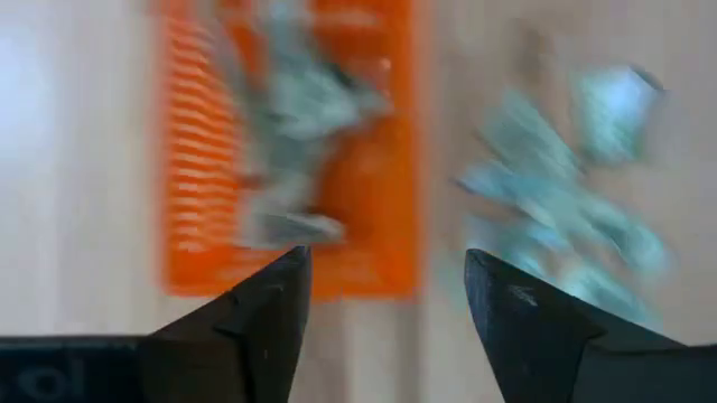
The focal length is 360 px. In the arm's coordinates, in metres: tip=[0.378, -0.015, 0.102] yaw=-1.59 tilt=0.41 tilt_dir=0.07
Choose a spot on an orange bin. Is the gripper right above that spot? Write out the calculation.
Orange bin: pixel (210, 190)
Spot straight below the gripper: (386, 249)
Offset right in the picture ≈ -0.094 m
Offset up in the picture ≈ 0.031 m
Picture right, in the arm's axes = (cos(yaw), sin(yaw)) = (cos(-1.59), sin(-1.59)) = (-0.019, -1.000)
Picture up, in the arm's axes = (-sin(yaw), cos(yaw)) = (1.000, -0.019)
Move = offset right × picture right + offset up × picture up = -0.094 × (-0.019, -1.000) + 0.031 × (1.000, -0.019) = (0.033, 0.093) m
New position = tip + move = (0.378, -0.015) + (0.033, 0.093) = (0.411, 0.078) m
Length of the move = √(0.033² + 0.093²) = 0.099 m
Lined up (within 0.02 m)? 0.099 ≥ 0.02, so no
